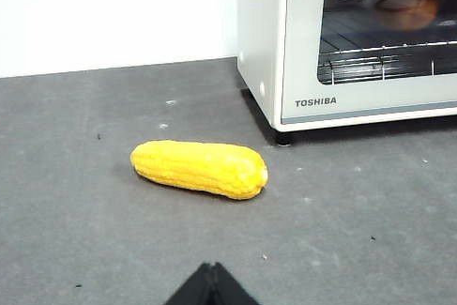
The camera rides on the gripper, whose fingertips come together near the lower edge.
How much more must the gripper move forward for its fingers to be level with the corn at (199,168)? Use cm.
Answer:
Roughly 24.3 cm.
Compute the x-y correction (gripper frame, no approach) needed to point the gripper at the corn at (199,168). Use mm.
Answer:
Left: 11 mm, then down: 38 mm.
